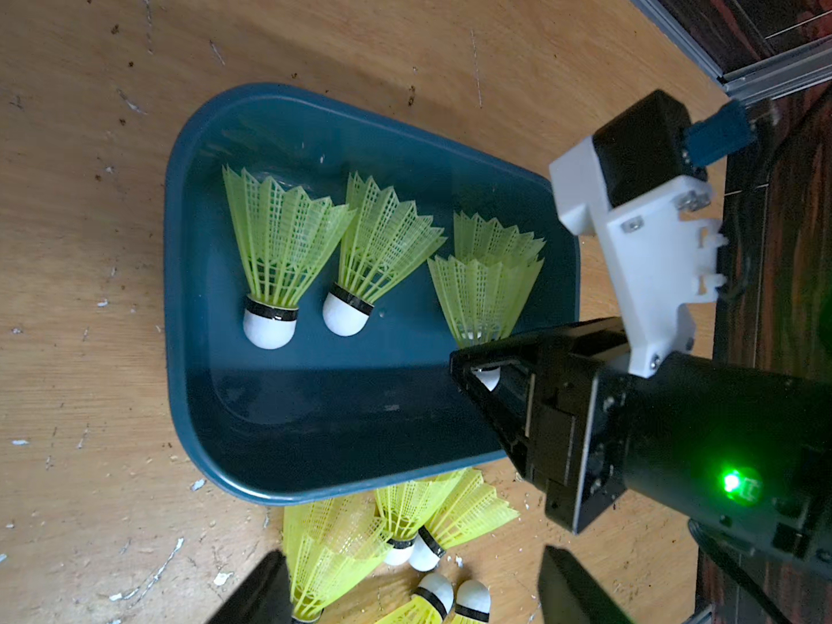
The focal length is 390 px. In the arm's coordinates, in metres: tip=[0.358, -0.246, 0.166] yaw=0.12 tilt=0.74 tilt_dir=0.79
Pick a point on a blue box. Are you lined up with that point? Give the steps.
Blue box: pixel (332, 415)
Going straight down, the gripper lands at: (249, 435)
Error right in the picture ≈ 0.050 m
Error up in the picture ≈ 0.005 m
Picture right, in the arm's axes = (cos(yaw), sin(yaw)) = (cos(0.12), sin(0.12)) = (0.993, 0.120)
Picture up, in the arm's axes = (-sin(yaw), cos(yaw)) = (-0.120, 0.993)
Move = error right × picture right + error up × picture up = 0.050 × (0.993, 0.120) + 0.005 × (-0.120, 0.993) = (0.049, 0.011) m
Goal = tip + move = (0.358, -0.246) + (0.049, 0.011) = (0.407, -0.235) m
Length of the move = √(0.049² + 0.011²) = 0.050 m
Lined up (within 0.02 m)? 0.050 ≥ 0.02, so no
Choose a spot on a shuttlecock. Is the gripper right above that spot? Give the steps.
Shuttlecock: pixel (290, 230)
Going straight down, the gripper lands at: (249, 435)
Error right in the picture ≈ 0.009 m
Error up in the picture ≈ 0.099 m
Picture right, in the arm's axes = (cos(yaw), sin(yaw)) = (cos(0.12), sin(0.12)) = (0.993, 0.120)
Picture up, in the arm's axes = (-sin(yaw), cos(yaw)) = (-0.120, 0.993)
Move = error right × picture right + error up × picture up = 0.009 × (0.993, 0.120) + 0.099 × (-0.120, 0.993) = (-0.003, 0.099) m
Goal = tip + move = (0.358, -0.246) + (-0.003, 0.099) = (0.355, -0.147) m
Length of the move = √((-0.003)² + 0.099²) = 0.099 m
Lined up (within 0.02 m)? 0.099 ≥ 0.02, so no
